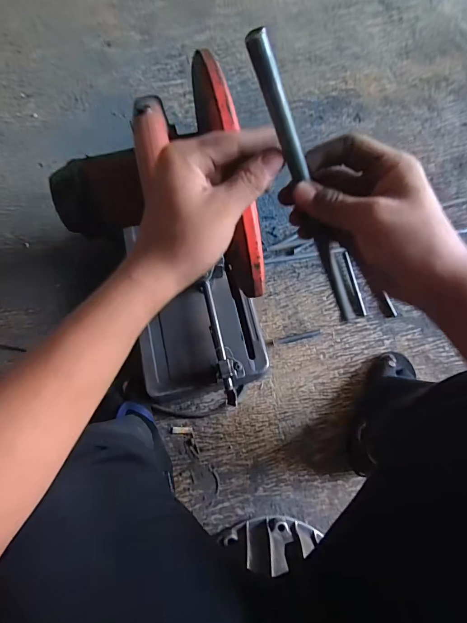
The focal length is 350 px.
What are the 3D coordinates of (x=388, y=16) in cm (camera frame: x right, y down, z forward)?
(49.5, -93.8, 110.7)

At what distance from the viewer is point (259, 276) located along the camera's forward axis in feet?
1.420

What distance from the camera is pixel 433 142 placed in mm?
959

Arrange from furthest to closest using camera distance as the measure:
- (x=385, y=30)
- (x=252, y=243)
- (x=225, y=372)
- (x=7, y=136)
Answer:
(x=385, y=30), (x=7, y=136), (x=225, y=372), (x=252, y=243)

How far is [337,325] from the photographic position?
789 millimetres

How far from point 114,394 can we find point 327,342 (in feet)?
1.576

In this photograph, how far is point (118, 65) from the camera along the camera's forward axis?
1025 millimetres

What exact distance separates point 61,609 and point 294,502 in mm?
499

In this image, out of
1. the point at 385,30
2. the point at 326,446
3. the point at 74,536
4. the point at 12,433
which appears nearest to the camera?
the point at 12,433

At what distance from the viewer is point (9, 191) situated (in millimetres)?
888

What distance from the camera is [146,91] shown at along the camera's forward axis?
991 mm

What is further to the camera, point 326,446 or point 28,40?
point 28,40

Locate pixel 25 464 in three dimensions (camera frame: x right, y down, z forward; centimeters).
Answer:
(-12.2, 9.0, 20.4)

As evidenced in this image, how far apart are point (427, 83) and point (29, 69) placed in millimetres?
1160

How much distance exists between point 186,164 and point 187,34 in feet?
3.798

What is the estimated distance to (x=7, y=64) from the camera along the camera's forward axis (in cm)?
100.5

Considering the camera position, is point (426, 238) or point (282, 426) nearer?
point (426, 238)

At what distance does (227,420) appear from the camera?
29.01 inches

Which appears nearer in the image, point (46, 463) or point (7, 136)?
point (46, 463)

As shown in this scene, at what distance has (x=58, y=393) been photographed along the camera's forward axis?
20.7 centimetres

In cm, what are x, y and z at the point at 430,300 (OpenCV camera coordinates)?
(13.2, -0.7, 23.3)

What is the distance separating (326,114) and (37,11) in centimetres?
95.1

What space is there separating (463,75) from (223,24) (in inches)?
29.25
